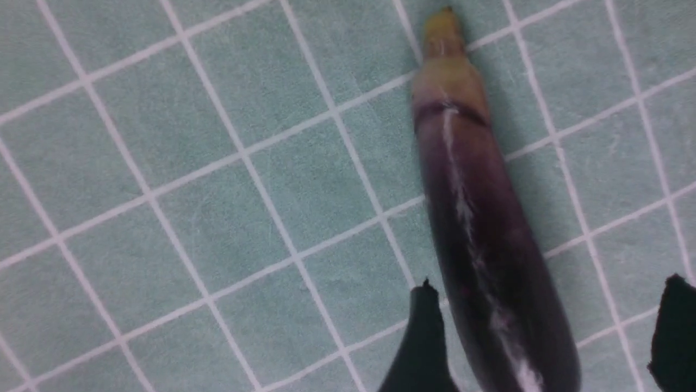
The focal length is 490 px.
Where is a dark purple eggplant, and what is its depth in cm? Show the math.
Pixel: (478, 233)
Opposite edges: (431, 229), (517, 198)
Apparent size = sqrt((517 - 431)**2 + (229 - 198)**2) = 91 px
Physical size ~ 3.2 cm
Depth = focal length * physical size / apparent size = 490 * 3.2 / 91 = 17.2 cm
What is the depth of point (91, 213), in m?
0.190
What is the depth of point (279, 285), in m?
0.204
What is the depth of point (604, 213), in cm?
21.6
